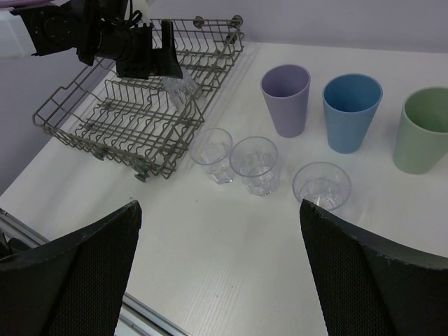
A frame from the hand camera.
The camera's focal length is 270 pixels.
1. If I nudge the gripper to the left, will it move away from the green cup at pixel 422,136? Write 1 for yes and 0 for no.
1
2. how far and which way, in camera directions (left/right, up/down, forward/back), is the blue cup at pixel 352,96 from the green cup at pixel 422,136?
Left by 48 millimetres / up by 82 millimetres / forward by 101 millimetres
